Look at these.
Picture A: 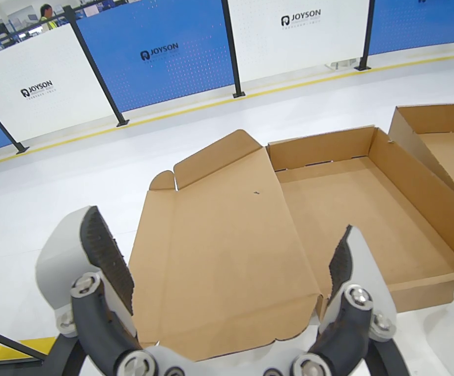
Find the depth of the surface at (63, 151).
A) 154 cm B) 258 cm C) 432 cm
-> B)
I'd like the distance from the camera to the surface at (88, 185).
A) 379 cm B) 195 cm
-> B)
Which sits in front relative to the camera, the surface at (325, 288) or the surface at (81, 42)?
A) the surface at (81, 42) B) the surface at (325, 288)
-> B)
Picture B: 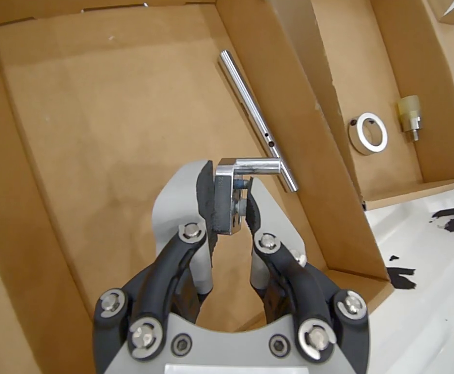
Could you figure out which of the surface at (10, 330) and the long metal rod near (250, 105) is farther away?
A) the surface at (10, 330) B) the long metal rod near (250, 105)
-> B)
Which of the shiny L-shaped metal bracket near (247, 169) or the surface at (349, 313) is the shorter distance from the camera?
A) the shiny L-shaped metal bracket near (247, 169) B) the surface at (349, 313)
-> B)
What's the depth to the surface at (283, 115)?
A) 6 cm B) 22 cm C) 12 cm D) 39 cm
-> B)
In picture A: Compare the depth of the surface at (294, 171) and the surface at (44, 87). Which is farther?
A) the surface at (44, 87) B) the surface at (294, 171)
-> A)
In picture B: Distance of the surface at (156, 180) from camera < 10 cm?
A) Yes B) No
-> B)
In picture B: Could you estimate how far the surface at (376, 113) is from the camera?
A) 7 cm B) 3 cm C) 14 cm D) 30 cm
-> D)
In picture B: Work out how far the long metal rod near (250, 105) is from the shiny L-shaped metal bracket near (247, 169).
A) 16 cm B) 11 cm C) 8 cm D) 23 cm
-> B)
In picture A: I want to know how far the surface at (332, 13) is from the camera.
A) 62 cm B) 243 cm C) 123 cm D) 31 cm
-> B)
